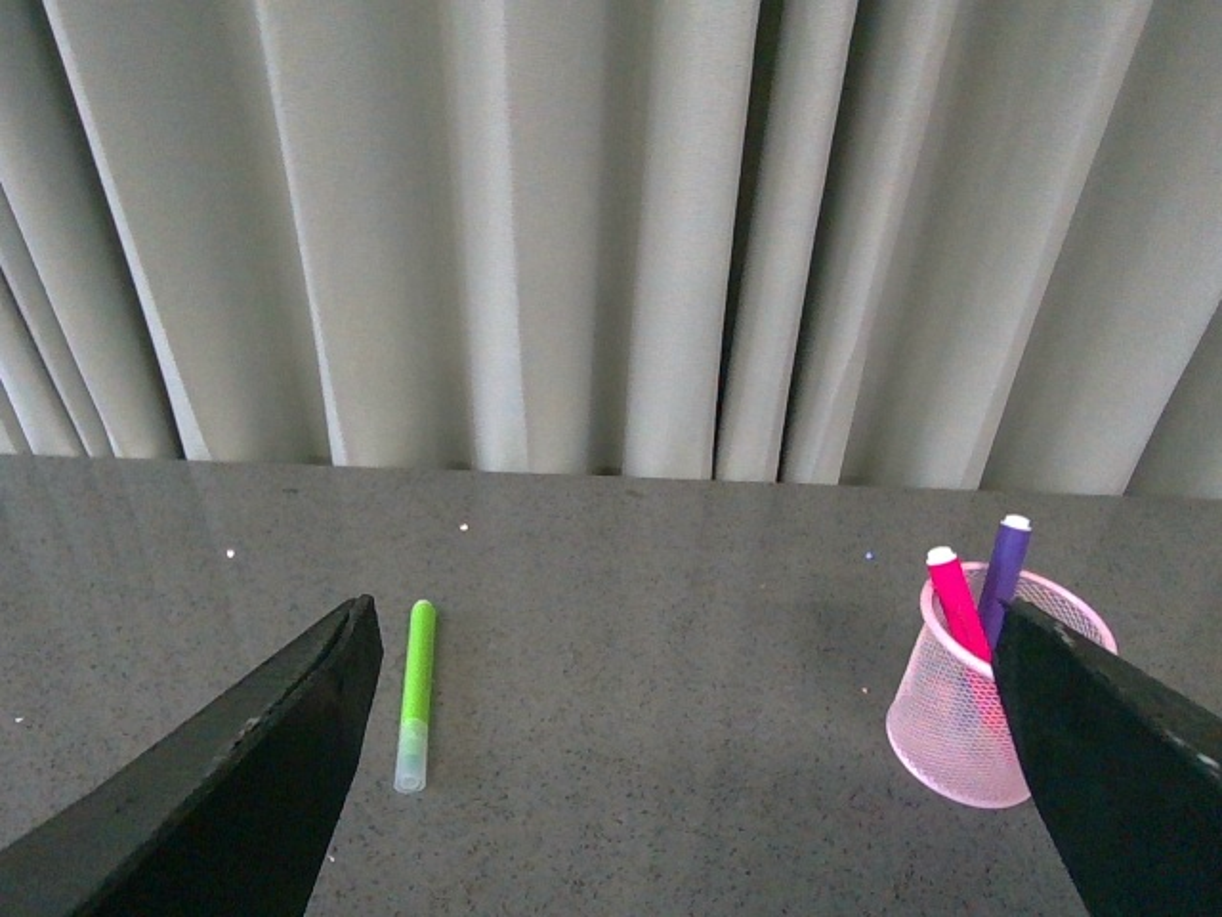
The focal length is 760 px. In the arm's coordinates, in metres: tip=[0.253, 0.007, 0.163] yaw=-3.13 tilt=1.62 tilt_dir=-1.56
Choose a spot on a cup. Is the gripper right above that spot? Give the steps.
Cup: pixel (963, 719)
Where the gripper would land: below the image
Error right in the image ≈ 0.171 m
Error up in the image ≈ 0.196 m
Image right, in the arm's axes = (cos(yaw), sin(yaw)) = (cos(-3.13), sin(-3.13)) = (-1.000, -0.012)
Image up, in the arm's axes = (-sin(yaw), cos(yaw)) = (0.012, -1.000)
Move = error right · image right + error up · image up = 0.171 · (-1.000, -0.012) + 0.196 · (0.012, -1.000) = (-0.169, -0.198) m
New position = tip + move = (0.253, 0.007) + (-0.169, -0.198) = (0.084, -0.191) m
Distance to move = √((-0.169)² + (-0.198)²) = 0.260 m
Lined up (within 0.02 m)? 0.260 ≥ 0.02, so no
